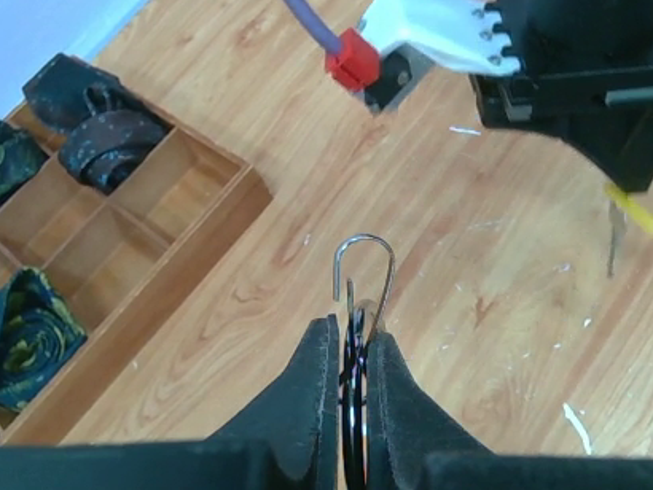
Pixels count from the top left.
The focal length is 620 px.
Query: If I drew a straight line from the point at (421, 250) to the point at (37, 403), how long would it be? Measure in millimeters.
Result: 294
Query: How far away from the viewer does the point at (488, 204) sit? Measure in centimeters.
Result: 47.0
